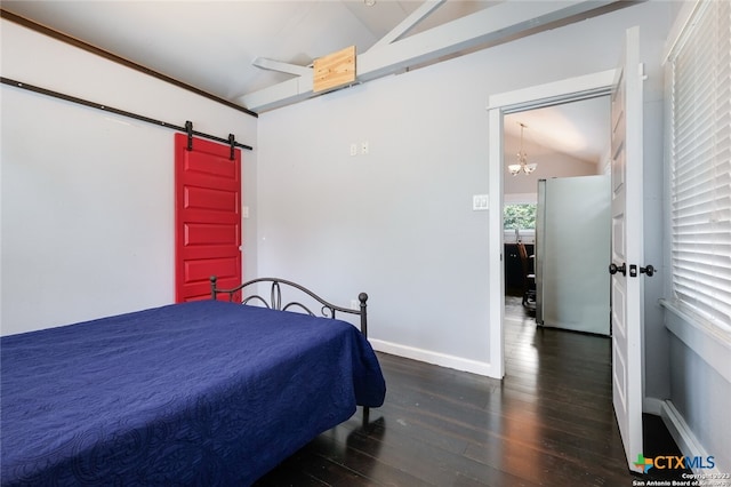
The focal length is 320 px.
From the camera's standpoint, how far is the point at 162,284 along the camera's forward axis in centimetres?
291

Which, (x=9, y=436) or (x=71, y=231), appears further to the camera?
(x=71, y=231)

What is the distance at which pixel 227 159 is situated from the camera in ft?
11.2

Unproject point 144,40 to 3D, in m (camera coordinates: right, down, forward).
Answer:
(-1.80, -1.65, 2.62)

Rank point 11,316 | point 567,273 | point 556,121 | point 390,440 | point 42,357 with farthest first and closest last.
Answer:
point 556,121
point 567,273
point 11,316
point 390,440
point 42,357

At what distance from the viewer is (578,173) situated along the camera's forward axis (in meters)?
6.59

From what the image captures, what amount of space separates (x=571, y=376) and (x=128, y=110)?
4.13m

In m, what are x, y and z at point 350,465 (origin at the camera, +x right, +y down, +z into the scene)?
(-0.07, 1.04, 1.51)

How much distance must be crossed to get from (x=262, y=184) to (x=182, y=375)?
9.62 feet

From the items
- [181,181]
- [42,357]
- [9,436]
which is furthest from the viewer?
[181,181]

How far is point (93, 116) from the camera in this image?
2.48m

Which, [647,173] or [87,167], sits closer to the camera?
[647,173]

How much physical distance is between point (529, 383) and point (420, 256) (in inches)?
48.2

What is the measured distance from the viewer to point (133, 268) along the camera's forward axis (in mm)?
2717

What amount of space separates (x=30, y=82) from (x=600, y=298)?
5.26m

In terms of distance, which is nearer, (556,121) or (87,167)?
(87,167)

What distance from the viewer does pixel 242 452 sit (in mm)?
1102

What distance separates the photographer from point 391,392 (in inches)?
86.3

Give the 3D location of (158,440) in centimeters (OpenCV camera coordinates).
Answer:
(-56, 53, 87)

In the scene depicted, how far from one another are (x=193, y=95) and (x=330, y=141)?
4.59ft

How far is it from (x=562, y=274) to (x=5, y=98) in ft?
16.5

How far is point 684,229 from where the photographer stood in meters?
1.64

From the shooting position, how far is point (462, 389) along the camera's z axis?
225 cm
